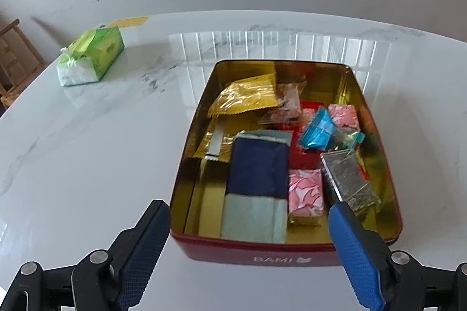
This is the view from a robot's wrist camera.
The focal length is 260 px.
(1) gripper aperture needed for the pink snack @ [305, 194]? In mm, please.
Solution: 29 mm
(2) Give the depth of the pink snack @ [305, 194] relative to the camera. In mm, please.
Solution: 214 mm
